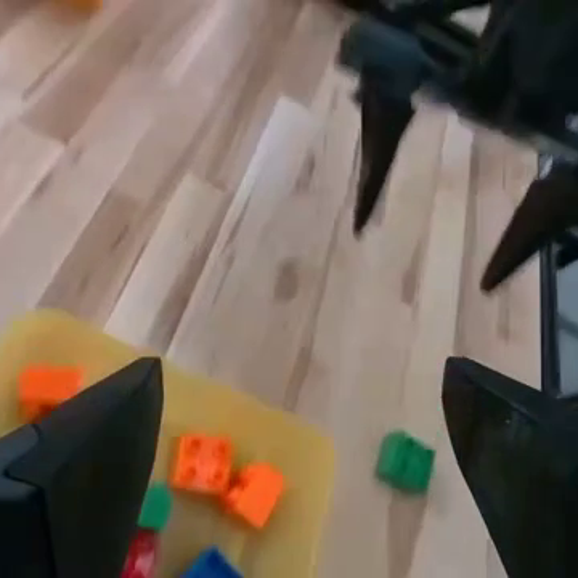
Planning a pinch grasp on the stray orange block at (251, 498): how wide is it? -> 2.6 cm, roughly.
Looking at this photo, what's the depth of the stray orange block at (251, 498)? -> The depth is 29.8 cm.
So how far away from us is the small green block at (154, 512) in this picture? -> Maybe 27.8 cm.
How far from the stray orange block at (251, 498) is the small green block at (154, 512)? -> approx 5.5 cm
